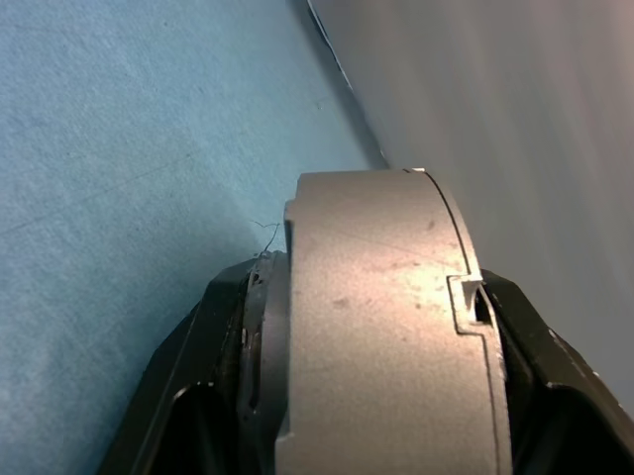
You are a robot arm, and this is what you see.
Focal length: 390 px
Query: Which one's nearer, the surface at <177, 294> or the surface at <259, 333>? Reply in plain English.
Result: The surface at <259, 333> is closer.
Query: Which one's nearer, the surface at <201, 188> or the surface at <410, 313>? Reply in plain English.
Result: The surface at <410, 313> is closer.
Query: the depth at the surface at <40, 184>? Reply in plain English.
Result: 8 cm.
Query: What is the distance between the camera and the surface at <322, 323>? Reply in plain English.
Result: About 6 cm.
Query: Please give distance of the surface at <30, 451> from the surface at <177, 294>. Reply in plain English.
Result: Best guess: 4 cm.
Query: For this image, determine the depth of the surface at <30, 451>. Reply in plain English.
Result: About 6 cm.
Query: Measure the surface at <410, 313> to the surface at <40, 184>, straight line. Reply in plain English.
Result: It comes to 8 cm.
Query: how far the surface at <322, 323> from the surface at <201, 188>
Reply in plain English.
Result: 8 cm or so.
